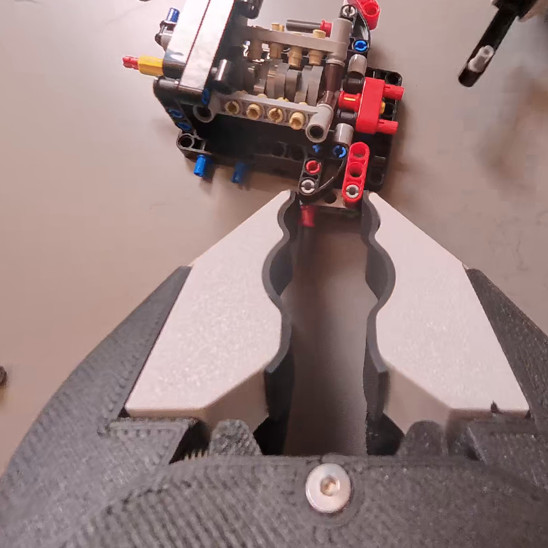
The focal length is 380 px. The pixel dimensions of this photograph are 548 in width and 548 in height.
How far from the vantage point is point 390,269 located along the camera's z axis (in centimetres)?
9.2

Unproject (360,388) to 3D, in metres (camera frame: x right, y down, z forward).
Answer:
(0.034, 0.043, 0.145)

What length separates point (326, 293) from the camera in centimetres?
15.1

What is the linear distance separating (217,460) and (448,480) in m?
0.032

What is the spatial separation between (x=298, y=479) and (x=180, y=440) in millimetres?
21

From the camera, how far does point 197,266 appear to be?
0.099 m

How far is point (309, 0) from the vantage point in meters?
0.174

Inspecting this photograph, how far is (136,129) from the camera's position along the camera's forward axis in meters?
0.171

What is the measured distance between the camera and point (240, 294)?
0.296 ft

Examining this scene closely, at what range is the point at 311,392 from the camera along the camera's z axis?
0.146 m

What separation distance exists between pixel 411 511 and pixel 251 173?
0.138 meters

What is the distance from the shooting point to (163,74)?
12.6cm

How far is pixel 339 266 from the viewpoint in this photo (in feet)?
0.501

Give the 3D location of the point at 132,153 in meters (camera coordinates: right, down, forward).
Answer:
(-0.059, -0.053, 0.169)

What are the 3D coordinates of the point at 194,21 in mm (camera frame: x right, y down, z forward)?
(-26, -87, 125)

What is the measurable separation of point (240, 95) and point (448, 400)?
0.387 ft
